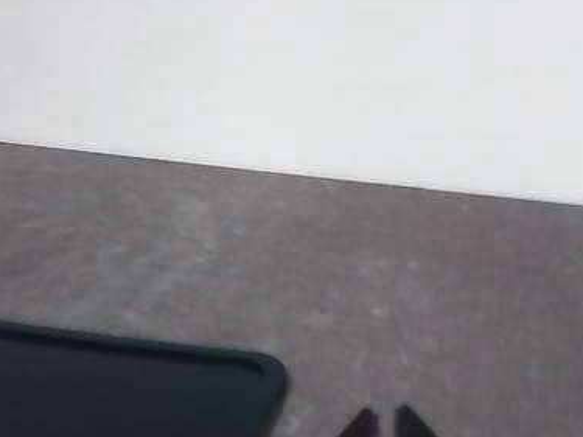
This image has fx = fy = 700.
the point at <347, 95> vs the point at <55, 372> farther	point at <347, 95>
camera-to-point at <560, 59> distance (centimeters)	64.2
additional distance the point at <401, 81> beyond the point at <275, 241> (centimeters)	9.4
straight-line distance the point at <401, 81> to the point at <55, 372> (centimeters)	42.5
the point at <19, 403> observed depth (centimeters)	38.4
